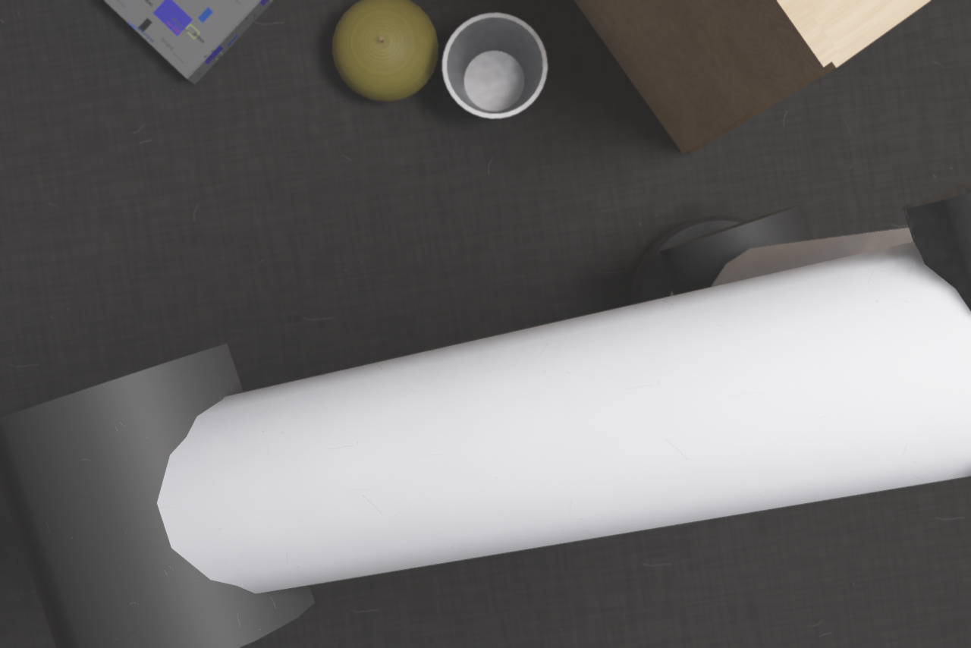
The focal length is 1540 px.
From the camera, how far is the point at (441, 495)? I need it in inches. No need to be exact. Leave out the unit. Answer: 20
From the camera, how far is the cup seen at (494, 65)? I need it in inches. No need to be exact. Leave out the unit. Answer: 46
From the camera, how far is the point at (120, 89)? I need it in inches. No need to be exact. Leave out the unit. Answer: 47
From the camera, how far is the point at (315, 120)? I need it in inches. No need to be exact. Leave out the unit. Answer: 47
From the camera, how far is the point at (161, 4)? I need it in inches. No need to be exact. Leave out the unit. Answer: 45
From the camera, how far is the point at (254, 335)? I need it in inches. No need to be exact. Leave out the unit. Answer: 47
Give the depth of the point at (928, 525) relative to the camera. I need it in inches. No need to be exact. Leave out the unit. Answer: 47
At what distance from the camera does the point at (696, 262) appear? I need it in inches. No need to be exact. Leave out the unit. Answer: 38
